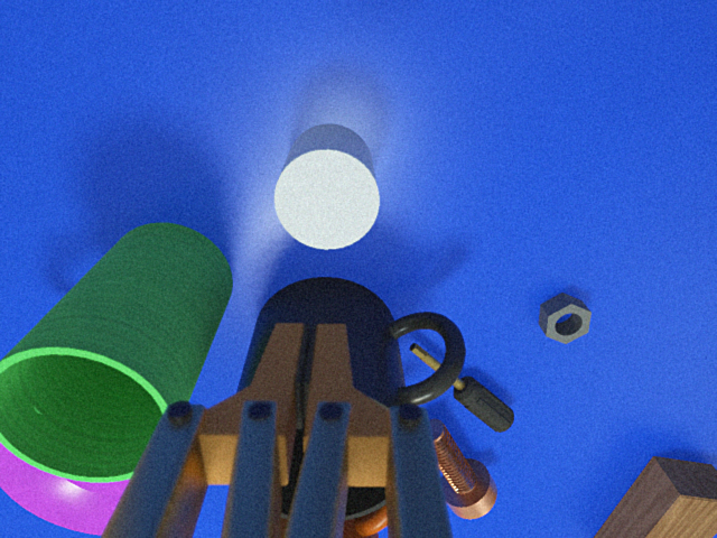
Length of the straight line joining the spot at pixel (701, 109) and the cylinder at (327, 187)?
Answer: Approximately 19.7 cm.
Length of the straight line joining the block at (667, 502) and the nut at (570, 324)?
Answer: Approximately 16.7 cm.
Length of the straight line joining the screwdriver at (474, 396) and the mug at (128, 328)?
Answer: Approximately 21.2 cm.
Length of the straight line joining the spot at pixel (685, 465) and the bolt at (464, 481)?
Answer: Approximately 17.6 cm.
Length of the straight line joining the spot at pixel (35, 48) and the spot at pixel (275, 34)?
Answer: Approximately 11.1 cm.
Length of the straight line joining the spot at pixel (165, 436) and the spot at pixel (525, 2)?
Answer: Approximately 22.9 cm.
